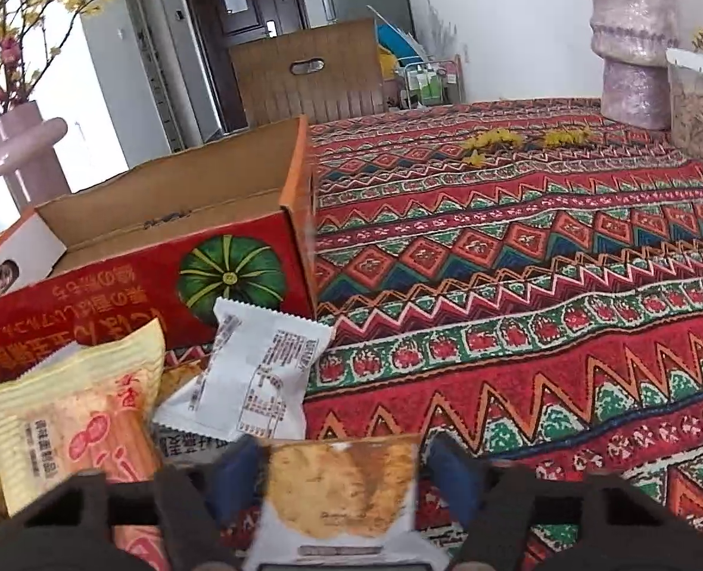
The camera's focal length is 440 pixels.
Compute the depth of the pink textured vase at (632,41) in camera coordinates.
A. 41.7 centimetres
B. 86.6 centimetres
A

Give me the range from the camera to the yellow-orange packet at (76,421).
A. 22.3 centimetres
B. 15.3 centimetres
B

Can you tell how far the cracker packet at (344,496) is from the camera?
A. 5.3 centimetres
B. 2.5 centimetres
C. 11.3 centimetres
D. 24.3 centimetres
C

